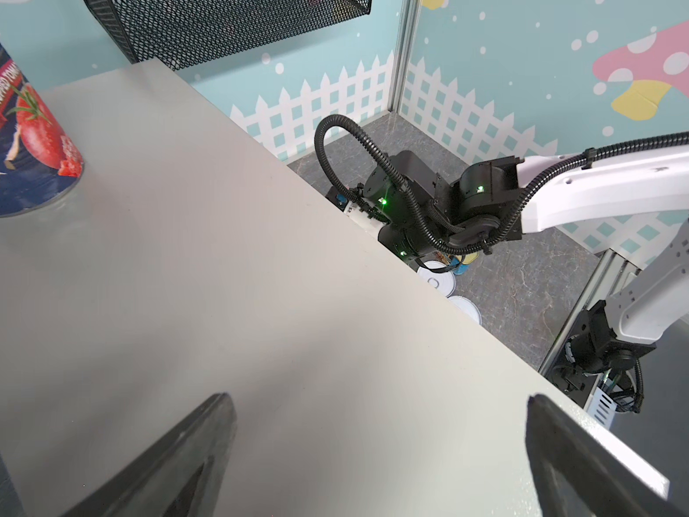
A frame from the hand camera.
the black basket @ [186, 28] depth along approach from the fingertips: 342 mm
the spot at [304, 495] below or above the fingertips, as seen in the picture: below
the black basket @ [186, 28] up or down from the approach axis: up
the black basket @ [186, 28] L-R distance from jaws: 213 mm to the left
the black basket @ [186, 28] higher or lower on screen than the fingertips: higher
